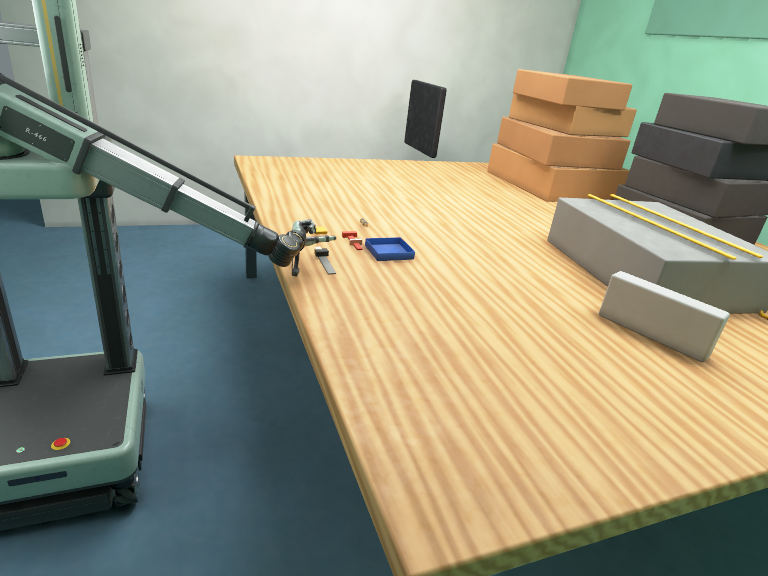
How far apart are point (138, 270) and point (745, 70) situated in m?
3.816

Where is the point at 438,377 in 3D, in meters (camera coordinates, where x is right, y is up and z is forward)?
(0.125, -0.205, 1.134)

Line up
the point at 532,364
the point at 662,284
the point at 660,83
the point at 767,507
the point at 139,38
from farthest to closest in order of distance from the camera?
1. the point at 660,83
2. the point at 139,38
3. the point at 767,507
4. the point at 662,284
5. the point at 532,364

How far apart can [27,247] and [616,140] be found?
357.1cm

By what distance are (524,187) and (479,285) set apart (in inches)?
55.44

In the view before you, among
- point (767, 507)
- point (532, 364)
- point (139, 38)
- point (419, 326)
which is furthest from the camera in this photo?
point (139, 38)

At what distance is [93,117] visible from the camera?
55.63 inches

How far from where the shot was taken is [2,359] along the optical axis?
160.4 cm

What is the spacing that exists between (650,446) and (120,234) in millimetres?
3514

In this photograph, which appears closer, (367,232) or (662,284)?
(662,284)

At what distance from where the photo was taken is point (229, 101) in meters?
3.495

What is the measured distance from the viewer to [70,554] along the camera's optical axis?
1425 millimetres

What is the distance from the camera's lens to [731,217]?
212.4 centimetres

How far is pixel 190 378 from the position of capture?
217.6 centimetres

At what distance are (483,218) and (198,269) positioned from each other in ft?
6.084

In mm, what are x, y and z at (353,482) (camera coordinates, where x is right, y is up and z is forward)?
(-109, -693, 1765)

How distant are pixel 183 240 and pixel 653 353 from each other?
309.5 centimetres

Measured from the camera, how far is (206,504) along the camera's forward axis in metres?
1.620

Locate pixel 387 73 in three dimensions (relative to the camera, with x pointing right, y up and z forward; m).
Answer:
(0.027, 1.640, 3.786)

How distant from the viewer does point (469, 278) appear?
1645 mm

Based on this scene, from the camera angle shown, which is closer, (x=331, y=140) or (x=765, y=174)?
(x=765, y=174)

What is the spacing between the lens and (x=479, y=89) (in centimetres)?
410.4
